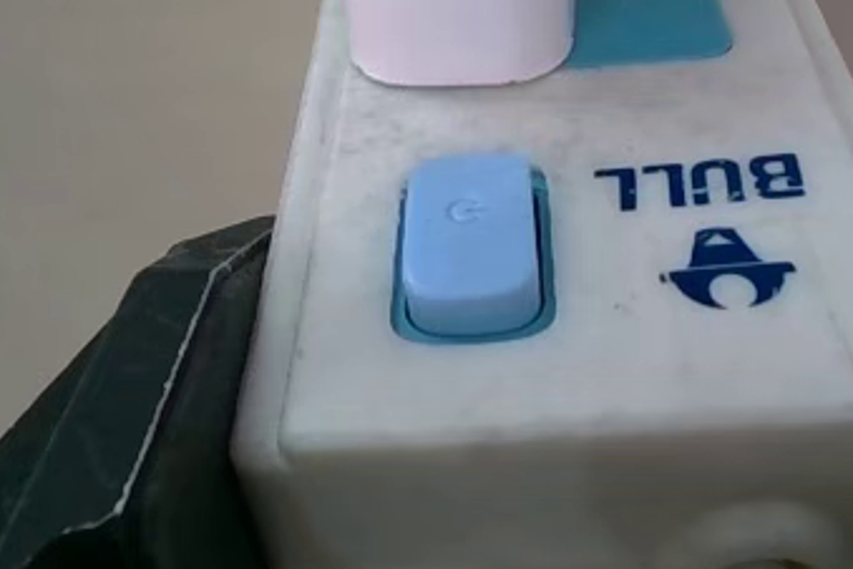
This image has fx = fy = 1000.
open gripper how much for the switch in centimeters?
roughly 1.0 centimetres
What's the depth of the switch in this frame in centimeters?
roughly 7.5 centimetres
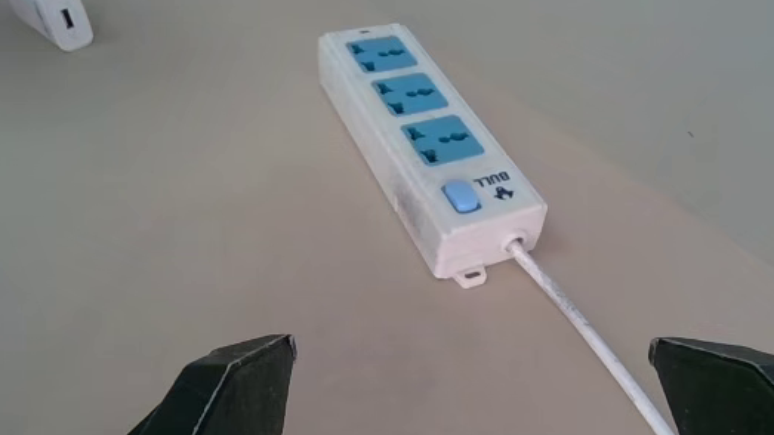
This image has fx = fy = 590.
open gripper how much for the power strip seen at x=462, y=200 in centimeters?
roughly 5.9 centimetres
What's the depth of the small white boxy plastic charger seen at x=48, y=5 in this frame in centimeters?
roughly 33.1 centimetres
